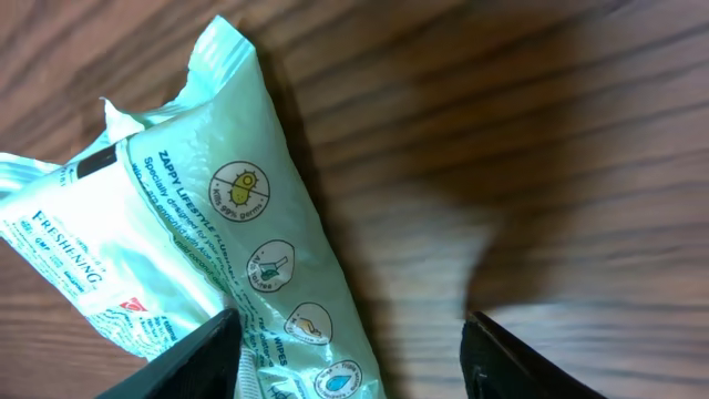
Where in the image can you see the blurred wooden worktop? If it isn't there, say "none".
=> (500,132)
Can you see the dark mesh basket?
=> No.
